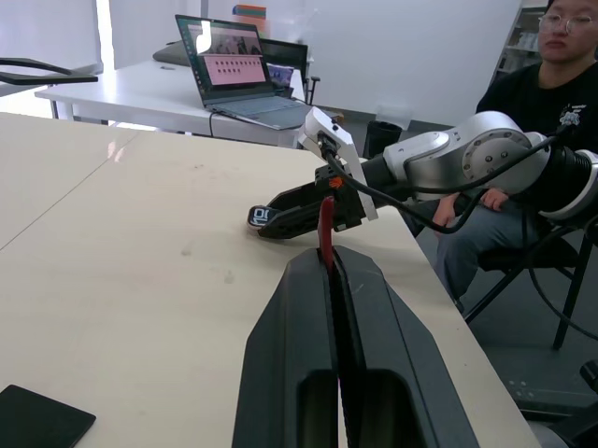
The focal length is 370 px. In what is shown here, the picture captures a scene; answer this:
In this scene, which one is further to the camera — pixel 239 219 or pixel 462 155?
pixel 239 219

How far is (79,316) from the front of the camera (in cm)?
25.9

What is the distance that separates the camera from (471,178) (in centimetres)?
32.1

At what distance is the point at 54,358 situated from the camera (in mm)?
227

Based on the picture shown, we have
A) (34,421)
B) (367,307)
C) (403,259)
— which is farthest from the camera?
(403,259)

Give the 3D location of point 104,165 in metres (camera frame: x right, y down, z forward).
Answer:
(-0.262, -0.081, 0.493)

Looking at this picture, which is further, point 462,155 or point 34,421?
point 462,155

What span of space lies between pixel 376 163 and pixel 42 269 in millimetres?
302

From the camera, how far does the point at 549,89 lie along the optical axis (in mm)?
1024

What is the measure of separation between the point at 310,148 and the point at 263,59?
94.7 centimetres

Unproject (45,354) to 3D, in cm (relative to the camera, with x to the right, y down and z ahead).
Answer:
(-15.9, 8.0, 22.9)

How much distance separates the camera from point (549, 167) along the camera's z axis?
0.311 metres

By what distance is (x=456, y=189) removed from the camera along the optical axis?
1.066 ft

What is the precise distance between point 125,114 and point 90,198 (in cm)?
60.6

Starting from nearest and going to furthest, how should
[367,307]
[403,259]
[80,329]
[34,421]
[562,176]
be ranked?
[367,307] < [34,421] < [80,329] < [562,176] < [403,259]

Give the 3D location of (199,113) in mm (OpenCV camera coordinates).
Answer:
(-250, -281, 921)

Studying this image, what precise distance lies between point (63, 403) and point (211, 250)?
0.176 meters

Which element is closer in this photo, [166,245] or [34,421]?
[34,421]

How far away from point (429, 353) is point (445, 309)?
0.952ft

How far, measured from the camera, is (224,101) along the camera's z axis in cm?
100.2

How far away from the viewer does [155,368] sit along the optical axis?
23.2cm

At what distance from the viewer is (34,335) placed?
0.240 meters

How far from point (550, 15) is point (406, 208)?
99.6 cm
